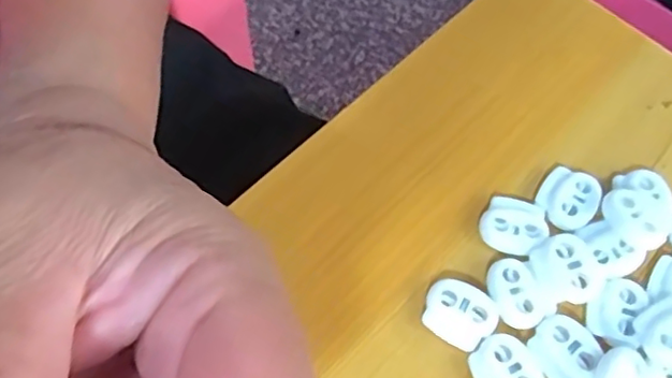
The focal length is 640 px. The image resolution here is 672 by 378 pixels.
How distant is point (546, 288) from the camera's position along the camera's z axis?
0.650 ft

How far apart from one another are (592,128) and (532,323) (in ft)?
0.26

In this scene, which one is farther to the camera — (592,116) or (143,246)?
(592,116)

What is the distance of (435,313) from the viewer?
0.20 meters

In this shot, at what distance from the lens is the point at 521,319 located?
196 millimetres

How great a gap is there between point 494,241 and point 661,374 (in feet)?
0.20

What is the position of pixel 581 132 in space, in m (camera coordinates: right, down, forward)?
(0.087, -0.020, 0.228)

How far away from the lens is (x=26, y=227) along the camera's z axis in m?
0.11

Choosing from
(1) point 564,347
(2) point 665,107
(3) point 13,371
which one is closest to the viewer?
(3) point 13,371

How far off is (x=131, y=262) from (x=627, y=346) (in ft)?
0.49

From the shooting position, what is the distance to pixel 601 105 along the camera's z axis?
23.5cm

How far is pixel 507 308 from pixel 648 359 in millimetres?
43

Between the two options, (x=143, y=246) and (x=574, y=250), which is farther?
(x=574, y=250)

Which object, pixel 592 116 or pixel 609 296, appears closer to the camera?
pixel 609 296

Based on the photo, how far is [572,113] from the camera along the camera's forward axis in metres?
0.23

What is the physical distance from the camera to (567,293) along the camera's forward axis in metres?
0.20

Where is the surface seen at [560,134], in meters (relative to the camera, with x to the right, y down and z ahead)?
(0.080, -0.019, 0.228)

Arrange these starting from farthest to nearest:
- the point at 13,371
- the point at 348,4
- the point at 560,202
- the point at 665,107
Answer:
1. the point at 348,4
2. the point at 665,107
3. the point at 560,202
4. the point at 13,371

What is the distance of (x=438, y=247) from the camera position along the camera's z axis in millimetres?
210

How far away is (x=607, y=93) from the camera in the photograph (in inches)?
9.34

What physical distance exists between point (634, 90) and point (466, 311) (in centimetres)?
11.2

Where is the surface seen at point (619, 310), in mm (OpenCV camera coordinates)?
(87, 37, 197)
